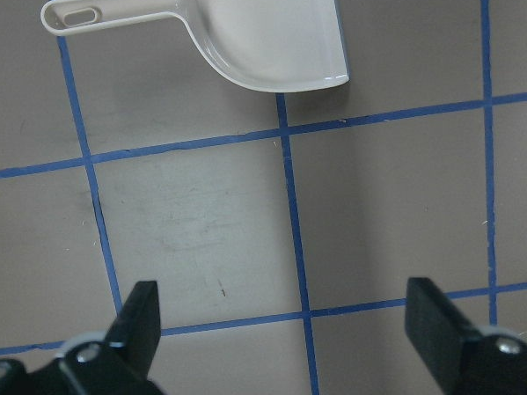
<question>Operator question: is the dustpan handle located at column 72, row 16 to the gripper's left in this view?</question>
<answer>Yes.</answer>
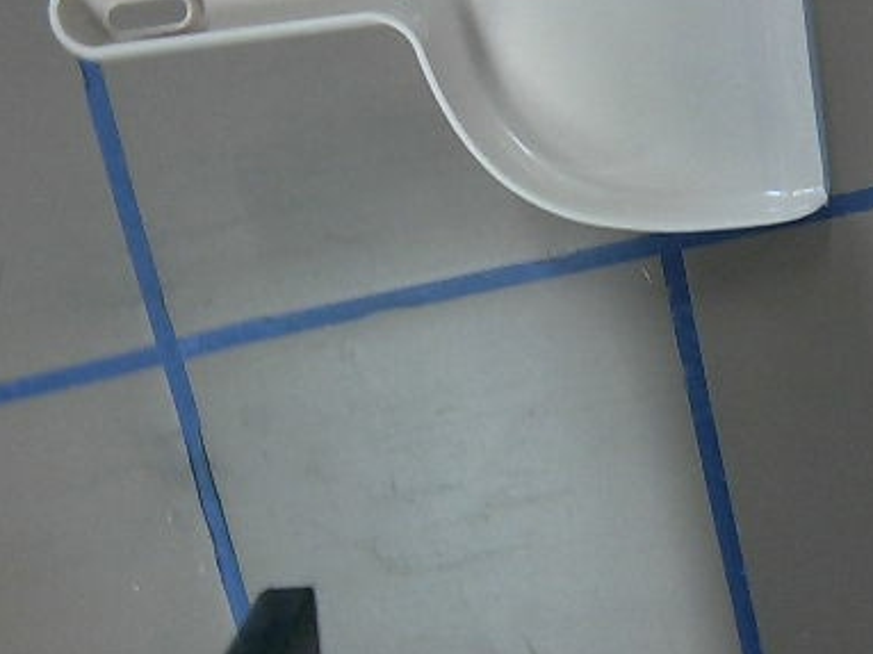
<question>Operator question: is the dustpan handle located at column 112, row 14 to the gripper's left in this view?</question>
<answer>Yes.</answer>
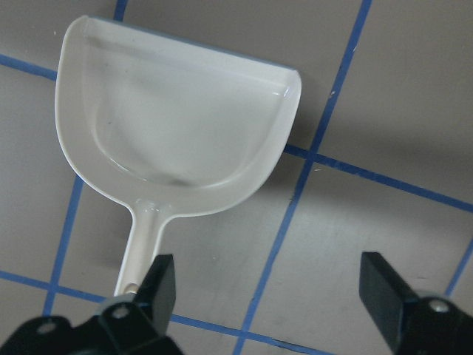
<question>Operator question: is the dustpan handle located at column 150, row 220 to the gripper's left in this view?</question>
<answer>Yes.</answer>
